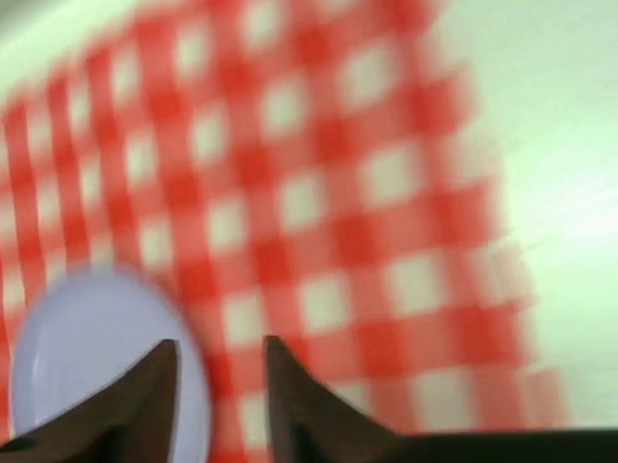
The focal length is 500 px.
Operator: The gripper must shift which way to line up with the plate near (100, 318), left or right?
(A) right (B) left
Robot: B
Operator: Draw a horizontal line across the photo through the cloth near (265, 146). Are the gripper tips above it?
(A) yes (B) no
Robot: B
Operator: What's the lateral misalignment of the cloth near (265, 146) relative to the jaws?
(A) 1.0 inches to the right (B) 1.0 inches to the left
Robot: A
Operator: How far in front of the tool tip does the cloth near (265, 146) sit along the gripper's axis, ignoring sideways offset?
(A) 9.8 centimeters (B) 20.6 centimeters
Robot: B
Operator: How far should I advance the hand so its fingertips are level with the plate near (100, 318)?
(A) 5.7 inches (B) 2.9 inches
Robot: A
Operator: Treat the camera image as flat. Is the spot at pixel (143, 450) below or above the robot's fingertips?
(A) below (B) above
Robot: A
